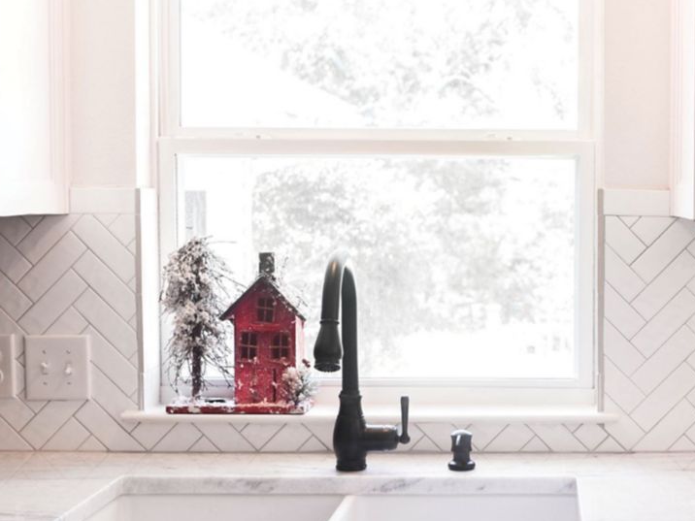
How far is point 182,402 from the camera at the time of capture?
239 cm

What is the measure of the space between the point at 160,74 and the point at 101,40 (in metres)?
0.16

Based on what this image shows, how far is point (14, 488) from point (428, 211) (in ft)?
3.31

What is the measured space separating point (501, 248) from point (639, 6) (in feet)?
1.87

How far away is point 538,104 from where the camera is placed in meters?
2.46

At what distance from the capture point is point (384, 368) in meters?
2.49

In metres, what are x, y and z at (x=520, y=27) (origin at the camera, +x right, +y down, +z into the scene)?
(0.37, -0.49, 2.45)

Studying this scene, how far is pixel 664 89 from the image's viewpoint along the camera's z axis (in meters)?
2.34

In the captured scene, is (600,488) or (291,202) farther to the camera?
(291,202)

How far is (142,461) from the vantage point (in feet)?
7.57

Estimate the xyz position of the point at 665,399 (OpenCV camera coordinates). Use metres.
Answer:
(0.65, 0.28, 2.35)

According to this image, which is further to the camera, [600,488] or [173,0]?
[173,0]

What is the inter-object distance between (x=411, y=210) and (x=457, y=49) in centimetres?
35

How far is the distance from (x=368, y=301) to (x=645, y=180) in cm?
63

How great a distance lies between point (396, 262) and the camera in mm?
2472

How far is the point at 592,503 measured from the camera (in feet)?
6.48

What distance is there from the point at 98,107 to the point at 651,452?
1.34 m

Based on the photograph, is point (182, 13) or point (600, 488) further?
point (182, 13)

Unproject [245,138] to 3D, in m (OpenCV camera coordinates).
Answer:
(-0.22, -0.26, 2.47)

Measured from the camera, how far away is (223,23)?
2494mm

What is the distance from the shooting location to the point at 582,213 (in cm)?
243
